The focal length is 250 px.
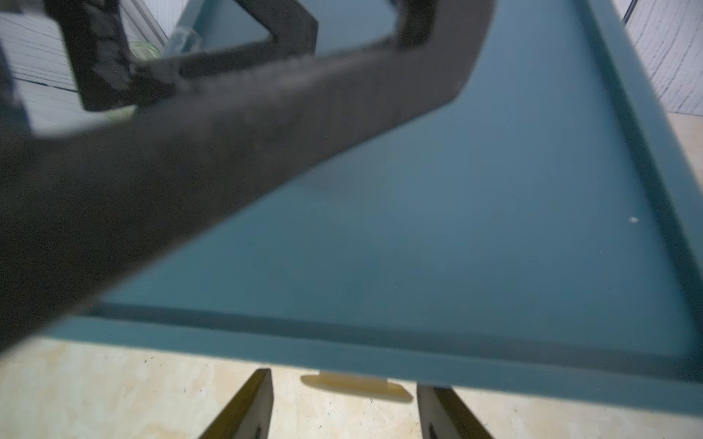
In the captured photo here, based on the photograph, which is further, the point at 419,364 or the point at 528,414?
the point at 528,414

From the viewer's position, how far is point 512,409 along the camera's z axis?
233 millimetres

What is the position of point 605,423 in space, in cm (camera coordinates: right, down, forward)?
(23.7, 16.3, 22.4)

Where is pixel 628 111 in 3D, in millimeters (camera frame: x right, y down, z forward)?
(92, -37, 81)

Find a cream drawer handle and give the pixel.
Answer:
(356, 386)

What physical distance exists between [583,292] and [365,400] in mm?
234

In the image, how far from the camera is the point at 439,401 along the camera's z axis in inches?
2.89

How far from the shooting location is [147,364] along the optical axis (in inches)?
10.82

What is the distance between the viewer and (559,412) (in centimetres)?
22.9

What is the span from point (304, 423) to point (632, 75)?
0.31 m

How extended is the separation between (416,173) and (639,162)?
0.07 m

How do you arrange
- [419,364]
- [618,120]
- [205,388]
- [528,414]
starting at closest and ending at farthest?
[419,364] < [618,120] < [528,414] < [205,388]

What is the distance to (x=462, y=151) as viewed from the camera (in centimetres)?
8.4

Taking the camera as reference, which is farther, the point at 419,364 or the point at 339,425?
the point at 339,425

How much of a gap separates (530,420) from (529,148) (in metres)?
0.27

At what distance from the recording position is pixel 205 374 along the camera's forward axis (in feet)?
0.88

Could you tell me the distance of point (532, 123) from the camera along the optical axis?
0.09 m

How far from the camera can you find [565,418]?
0.747 ft
